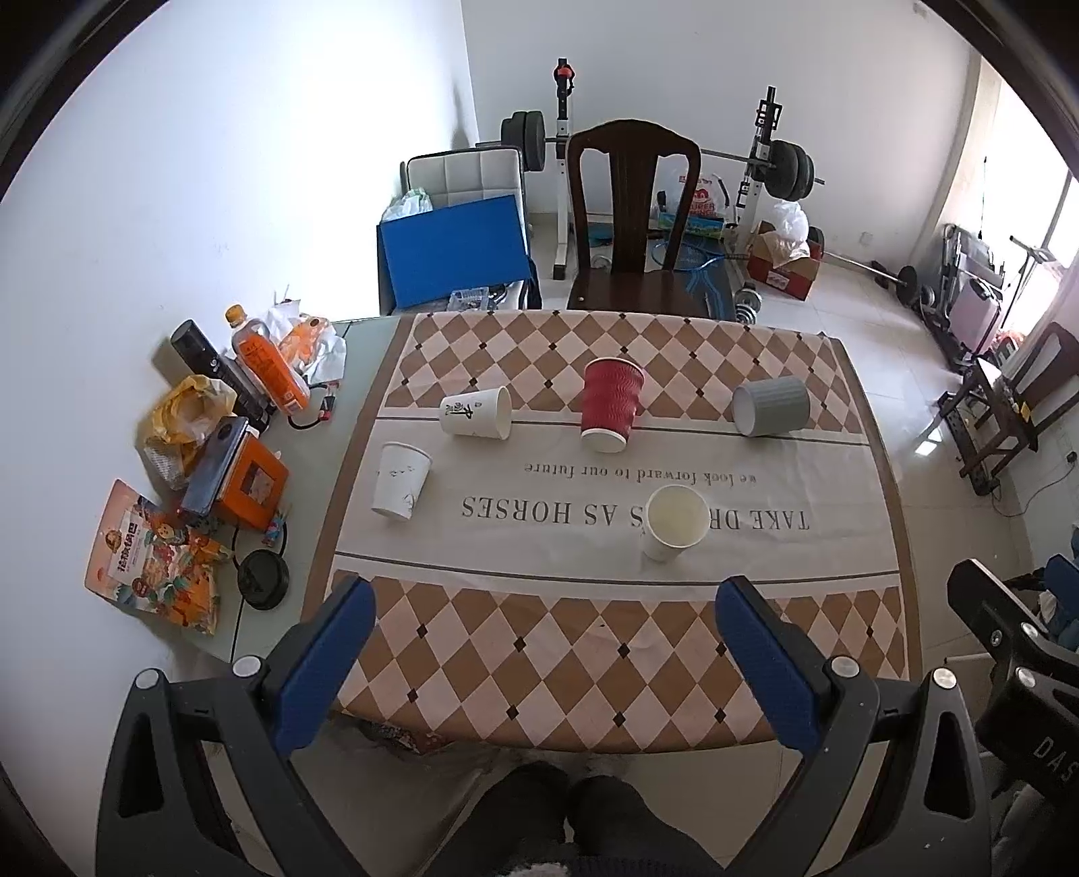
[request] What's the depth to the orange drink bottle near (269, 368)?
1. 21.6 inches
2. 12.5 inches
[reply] 1
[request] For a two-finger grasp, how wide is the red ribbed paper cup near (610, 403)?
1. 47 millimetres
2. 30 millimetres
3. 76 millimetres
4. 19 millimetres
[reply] 3
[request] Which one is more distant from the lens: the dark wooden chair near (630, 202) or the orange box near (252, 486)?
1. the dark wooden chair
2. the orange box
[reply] 1
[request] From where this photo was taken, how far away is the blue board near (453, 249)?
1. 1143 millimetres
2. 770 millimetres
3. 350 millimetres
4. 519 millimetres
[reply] 1
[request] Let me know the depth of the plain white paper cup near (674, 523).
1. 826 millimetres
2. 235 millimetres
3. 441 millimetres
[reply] 3
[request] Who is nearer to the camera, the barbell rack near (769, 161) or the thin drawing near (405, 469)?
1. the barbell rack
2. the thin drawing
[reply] 2
